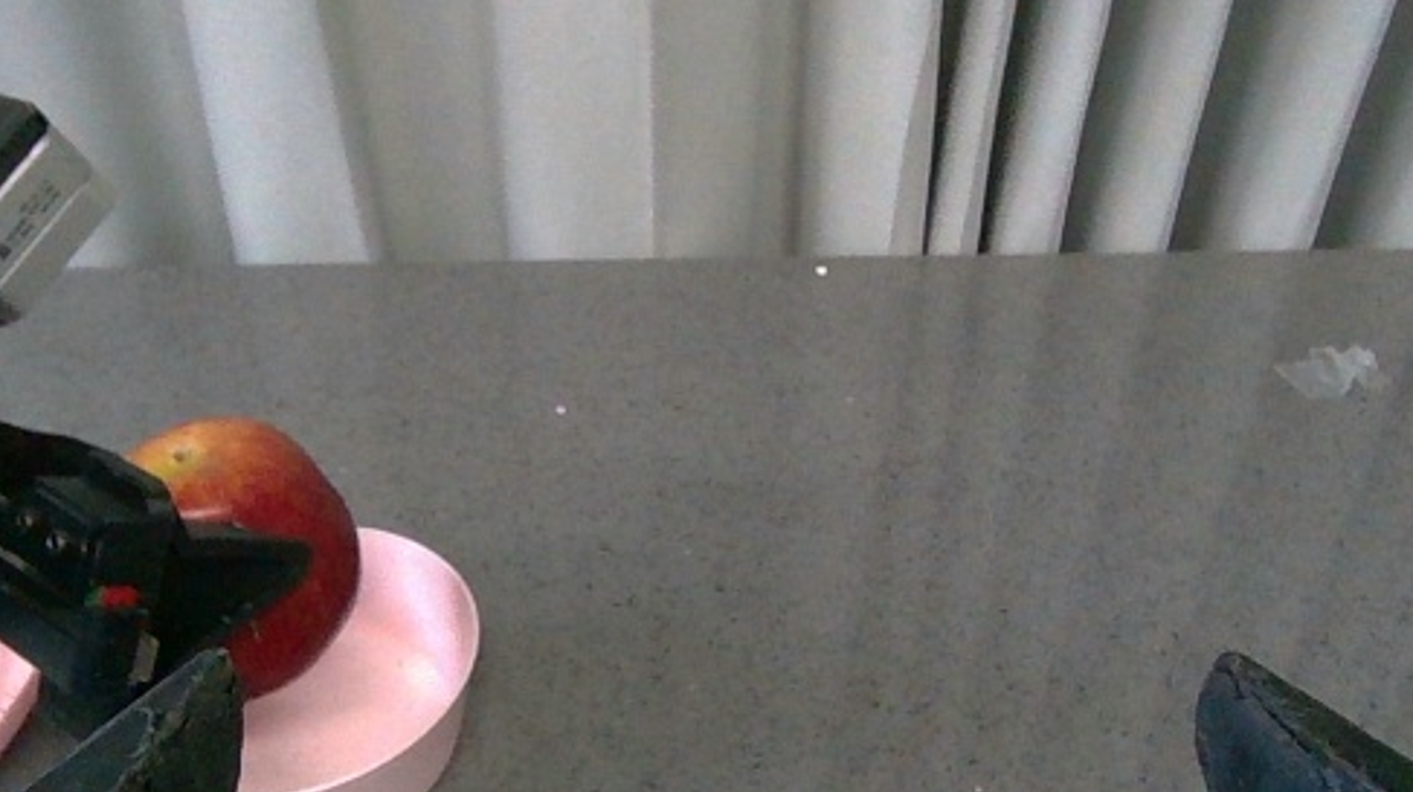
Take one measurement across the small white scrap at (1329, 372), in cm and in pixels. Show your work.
Physical size ≈ 5.5 cm
Opposite edges: (1278, 372), (1382, 372)
Size in the image = 1382 − 1278 = 104 px
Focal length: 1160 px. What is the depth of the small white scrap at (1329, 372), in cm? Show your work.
Distance from the camera = focal length × physical size / size in the image = 1160 × 5.5 / 104 = 61.3 cm
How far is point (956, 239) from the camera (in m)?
0.710
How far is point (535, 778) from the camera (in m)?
0.382
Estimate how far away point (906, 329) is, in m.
0.656
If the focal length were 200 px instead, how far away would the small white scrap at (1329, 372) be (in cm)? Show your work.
Distance from the camera = focal length × physical size / size in the image = 200 × 5.5 / 104 = 10.6 cm
